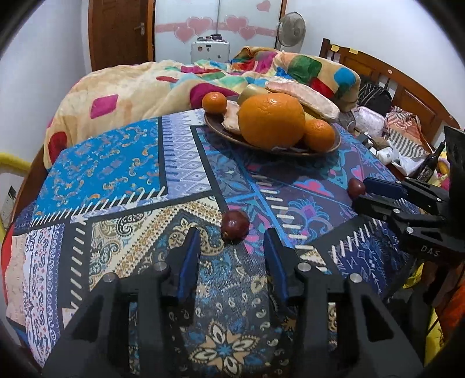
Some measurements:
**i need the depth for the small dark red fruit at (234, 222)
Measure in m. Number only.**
0.121

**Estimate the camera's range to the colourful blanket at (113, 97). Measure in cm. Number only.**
38.5

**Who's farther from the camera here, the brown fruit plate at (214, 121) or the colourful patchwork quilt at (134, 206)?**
brown fruit plate

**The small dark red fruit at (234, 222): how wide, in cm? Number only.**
2.0

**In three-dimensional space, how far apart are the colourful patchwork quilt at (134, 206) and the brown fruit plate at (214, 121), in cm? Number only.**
14.1

